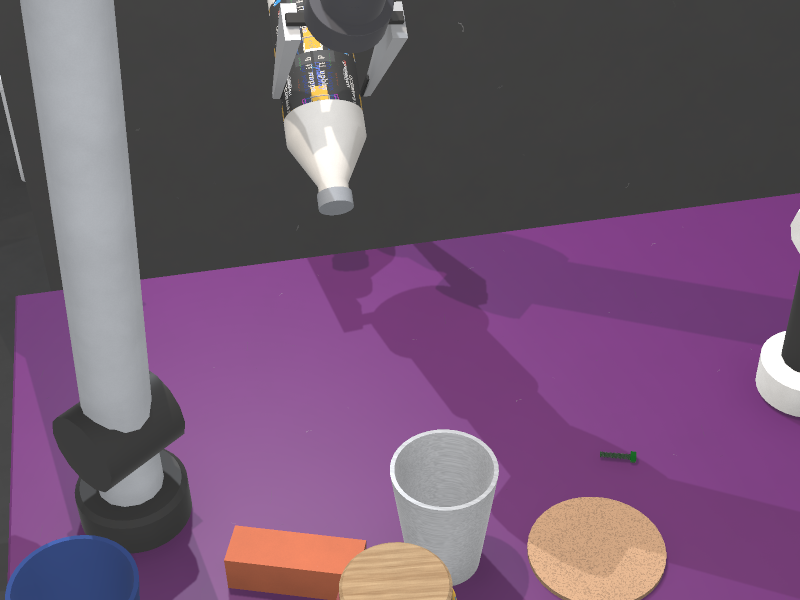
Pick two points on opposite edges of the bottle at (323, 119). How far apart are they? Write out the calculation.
Physical size ≈ 6.7 cm
Endpoints: (284, 125), (362, 114)
Apparent size = √((362 - 284)² + (125 - 114)²) = 79 px
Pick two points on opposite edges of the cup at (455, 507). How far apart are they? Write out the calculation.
Physical size ≈ 6.6 cm
Endpoints: (394, 494), (489, 515)
Apparent size = √((489 - 394)² + (515 - 494)²) = 97 px
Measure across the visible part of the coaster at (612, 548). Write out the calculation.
Physical size ≈ 9.7 cm
Endpoints: (527, 548), (665, 548)
Apparent size = 665 - 527 = 138 px
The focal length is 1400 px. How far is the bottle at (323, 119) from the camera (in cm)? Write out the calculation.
Distance from the camera = focal length × physical size / apparent size = 1400 × 6.7 / 79 = 118.7 cm
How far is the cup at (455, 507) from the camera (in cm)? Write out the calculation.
Distance from the camera = focal length × physical size / apparent size = 1400 × 6.6 / 97 = 95.3 cm
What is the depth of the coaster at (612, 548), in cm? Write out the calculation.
Distance from the camera = focal length × physical size / apparent size = 1400 × 9.7 / 138 = 98.4 cm
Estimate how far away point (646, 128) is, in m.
1.591
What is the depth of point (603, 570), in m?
0.976
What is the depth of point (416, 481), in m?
0.972
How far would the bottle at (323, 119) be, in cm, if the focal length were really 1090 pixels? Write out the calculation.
Distance from the camera = focal length × physical size / apparent size = 1090 × 6.7 / 79 = 92.4 cm
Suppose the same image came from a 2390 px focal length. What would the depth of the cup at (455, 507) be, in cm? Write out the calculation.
Distance from the camera = focal length × physical size / apparent size = 2390 × 6.6 / 97 = 162.6 cm
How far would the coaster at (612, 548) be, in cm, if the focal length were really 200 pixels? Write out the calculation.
Distance from the camera = focal length × physical size / apparent size = 200 × 9.7 / 138 = 14.1 cm
